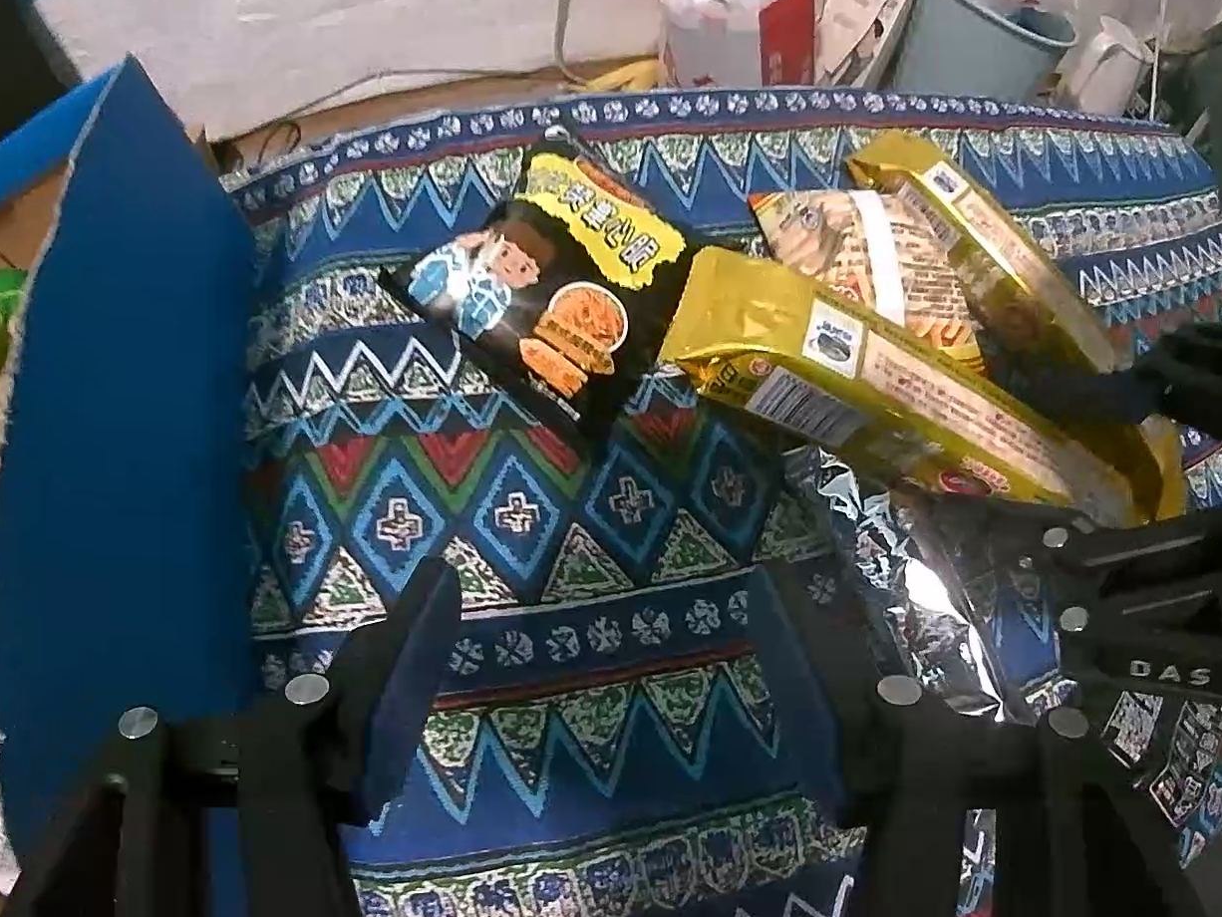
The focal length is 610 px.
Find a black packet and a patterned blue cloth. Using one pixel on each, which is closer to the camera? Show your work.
Black packet: pixel (562, 294), depth ≈ 18.8 cm
Patterned blue cloth: pixel (601, 847), depth ≈ 14.3 cm
Comparison: 14.3 < 18.8
Closer: patterned blue cloth
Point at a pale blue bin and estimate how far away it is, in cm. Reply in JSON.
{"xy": [961, 47], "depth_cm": 56.9}
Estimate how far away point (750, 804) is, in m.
0.153
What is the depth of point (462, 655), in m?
0.162
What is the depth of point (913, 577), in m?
0.165
